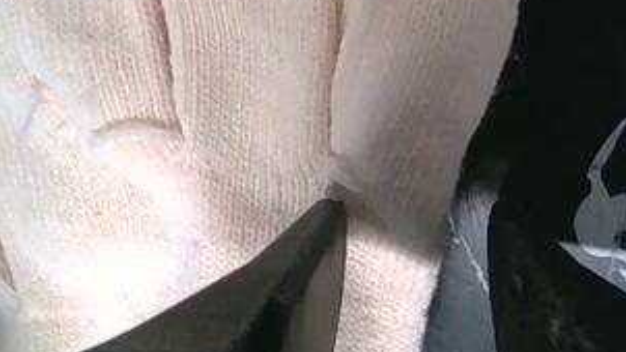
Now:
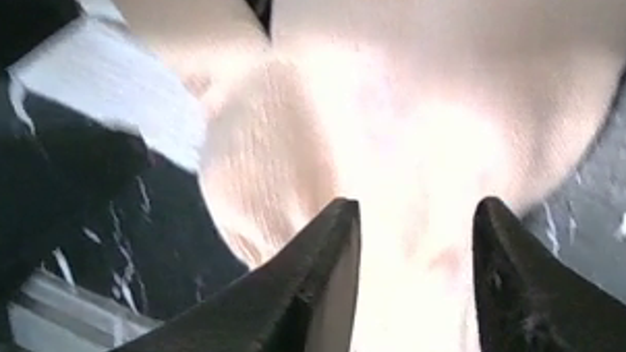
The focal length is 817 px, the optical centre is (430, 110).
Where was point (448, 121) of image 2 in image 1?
out of view
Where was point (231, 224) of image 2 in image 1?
out of view
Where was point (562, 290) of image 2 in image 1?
on the gripper
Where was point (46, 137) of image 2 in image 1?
moved
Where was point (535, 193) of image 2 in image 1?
out of view
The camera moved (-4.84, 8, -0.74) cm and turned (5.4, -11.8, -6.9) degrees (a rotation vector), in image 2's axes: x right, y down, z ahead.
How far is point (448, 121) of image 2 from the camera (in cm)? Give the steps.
In image 1: out of view, so can't triangulate
Depth by eye ≈ 19.2 cm
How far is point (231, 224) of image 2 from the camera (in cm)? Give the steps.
In image 1: out of view, so can't triangulate
Depth by eye ≈ 22.4 cm
